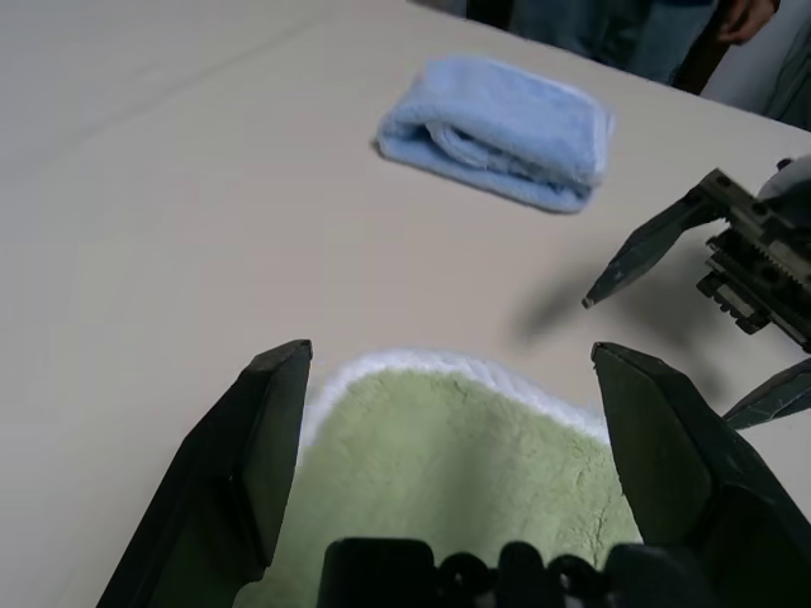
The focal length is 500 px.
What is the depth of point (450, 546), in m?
0.172
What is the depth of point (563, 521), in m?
0.190
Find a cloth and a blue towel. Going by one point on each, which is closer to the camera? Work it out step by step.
Cloth: at (437, 449), depth ≈ 19.6 cm
Blue towel: at (483, 123), depth ≈ 32.4 cm
Depths: 19.6 < 32.4
Closer to the camera: cloth
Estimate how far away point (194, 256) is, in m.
0.257
